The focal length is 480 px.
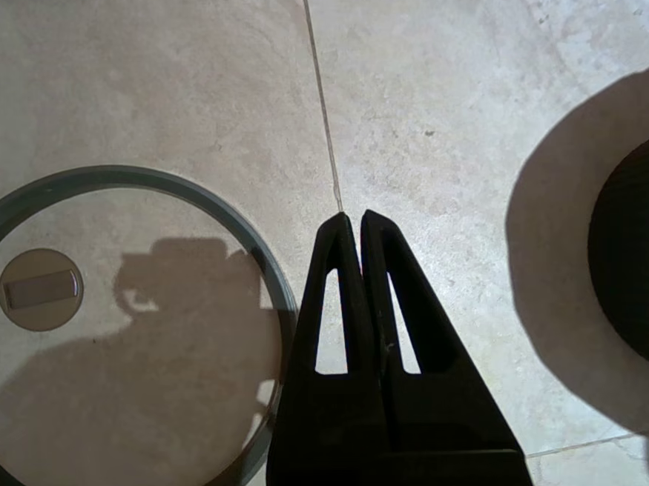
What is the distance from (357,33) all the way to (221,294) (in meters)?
0.221

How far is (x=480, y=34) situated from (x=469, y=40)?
10 mm

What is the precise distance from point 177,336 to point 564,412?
0.966 ft

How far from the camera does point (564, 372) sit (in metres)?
0.365

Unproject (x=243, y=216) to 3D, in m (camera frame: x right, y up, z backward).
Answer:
(-0.060, 0.019, -0.351)

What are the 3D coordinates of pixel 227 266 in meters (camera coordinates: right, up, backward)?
(-0.072, -0.017, -0.347)

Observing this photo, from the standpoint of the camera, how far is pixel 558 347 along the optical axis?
36.6 cm

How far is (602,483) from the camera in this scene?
0.366m

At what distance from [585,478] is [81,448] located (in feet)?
1.222

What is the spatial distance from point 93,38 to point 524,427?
0.429 meters

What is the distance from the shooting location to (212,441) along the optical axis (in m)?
0.340

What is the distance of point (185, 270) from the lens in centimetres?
34.4

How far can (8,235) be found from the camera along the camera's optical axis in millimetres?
329

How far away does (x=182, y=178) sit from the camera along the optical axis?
346mm

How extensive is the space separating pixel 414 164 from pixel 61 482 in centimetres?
34.2

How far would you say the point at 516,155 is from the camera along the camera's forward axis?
1.224 feet

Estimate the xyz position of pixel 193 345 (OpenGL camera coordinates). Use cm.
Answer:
(-9.5, -7.4, -34.2)

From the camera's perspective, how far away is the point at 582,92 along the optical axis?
38.0 cm
